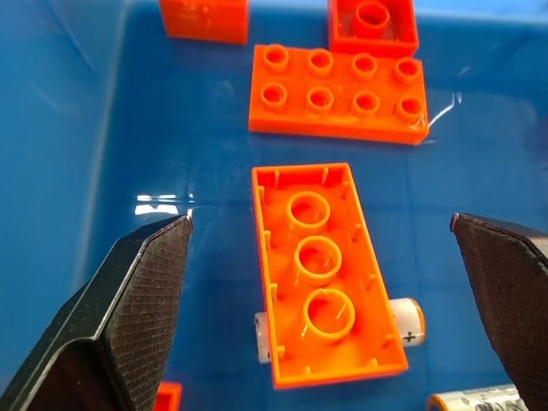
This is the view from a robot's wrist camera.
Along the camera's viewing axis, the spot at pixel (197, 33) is 0.155 meters out.
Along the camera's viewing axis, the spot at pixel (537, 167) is 0.155 meters out.
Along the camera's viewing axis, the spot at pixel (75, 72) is 0.123 meters out.
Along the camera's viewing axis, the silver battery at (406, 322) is 0.117 meters out.
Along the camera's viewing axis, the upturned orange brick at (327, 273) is 0.108 meters out.
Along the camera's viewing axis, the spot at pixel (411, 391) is 0.121 meters out.
